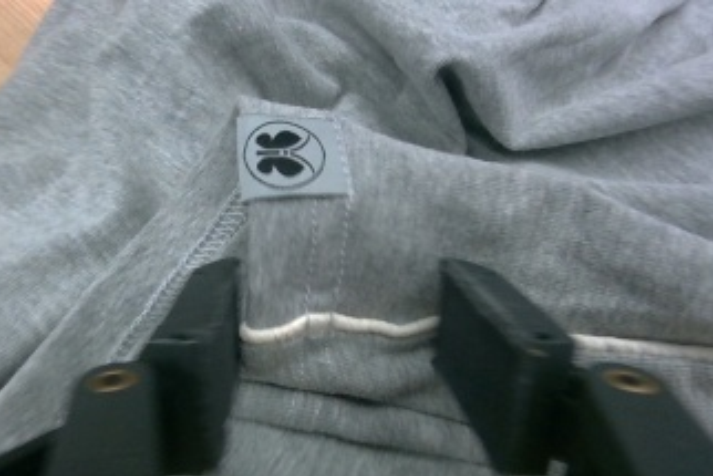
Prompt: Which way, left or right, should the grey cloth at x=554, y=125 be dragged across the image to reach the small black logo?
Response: left

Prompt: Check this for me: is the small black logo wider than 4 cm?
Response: No

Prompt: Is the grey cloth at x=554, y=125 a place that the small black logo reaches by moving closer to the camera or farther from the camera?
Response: farther

